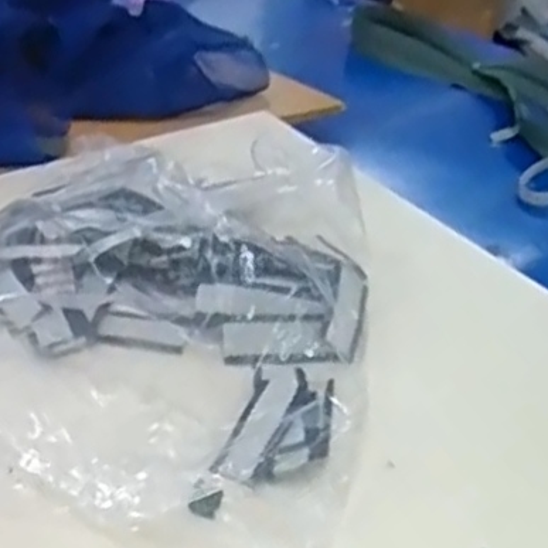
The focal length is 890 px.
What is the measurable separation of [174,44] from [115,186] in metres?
0.292

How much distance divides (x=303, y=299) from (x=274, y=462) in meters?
0.103

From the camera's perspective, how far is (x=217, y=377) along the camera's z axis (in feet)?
1.486

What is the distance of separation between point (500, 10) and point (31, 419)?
1.778 meters

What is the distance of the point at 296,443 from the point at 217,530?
2.13 inches

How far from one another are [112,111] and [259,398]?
39.2 cm

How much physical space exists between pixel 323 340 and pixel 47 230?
0.182 m

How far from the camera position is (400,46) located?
1.060 m

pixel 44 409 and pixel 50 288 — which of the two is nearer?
pixel 44 409

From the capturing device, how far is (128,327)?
1.570ft

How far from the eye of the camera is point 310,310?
472 millimetres

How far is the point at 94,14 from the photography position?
75.9 cm

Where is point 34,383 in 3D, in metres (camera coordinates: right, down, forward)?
(-0.117, 0.054, 0.436)

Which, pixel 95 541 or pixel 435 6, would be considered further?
pixel 435 6

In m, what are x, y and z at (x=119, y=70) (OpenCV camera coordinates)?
(-0.126, -0.166, 0.740)

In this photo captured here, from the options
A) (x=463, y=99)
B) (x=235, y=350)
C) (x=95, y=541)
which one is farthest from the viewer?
(x=463, y=99)

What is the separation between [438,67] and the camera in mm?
1032

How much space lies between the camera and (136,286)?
49.2 cm

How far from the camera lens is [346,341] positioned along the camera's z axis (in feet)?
1.549

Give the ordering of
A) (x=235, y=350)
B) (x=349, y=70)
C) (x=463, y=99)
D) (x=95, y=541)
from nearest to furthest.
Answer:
(x=95, y=541) → (x=235, y=350) → (x=463, y=99) → (x=349, y=70)

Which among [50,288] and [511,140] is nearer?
[50,288]

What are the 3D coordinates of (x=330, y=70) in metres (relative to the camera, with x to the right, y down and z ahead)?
(0.069, -0.248, 1.100)

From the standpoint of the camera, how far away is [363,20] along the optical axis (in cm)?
110.5
